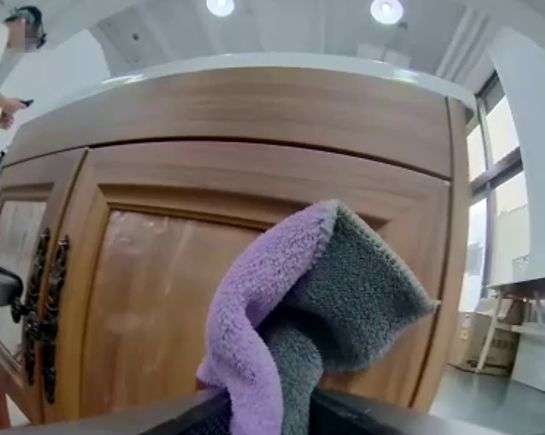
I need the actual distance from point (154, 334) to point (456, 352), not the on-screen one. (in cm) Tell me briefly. Looks like 209.0 cm.
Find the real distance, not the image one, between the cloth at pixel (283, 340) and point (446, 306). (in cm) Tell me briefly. Roughly 8.6 cm.
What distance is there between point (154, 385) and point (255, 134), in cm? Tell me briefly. About 16.7 cm, straight-line.
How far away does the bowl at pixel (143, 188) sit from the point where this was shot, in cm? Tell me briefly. There isn't a bowl in this view.
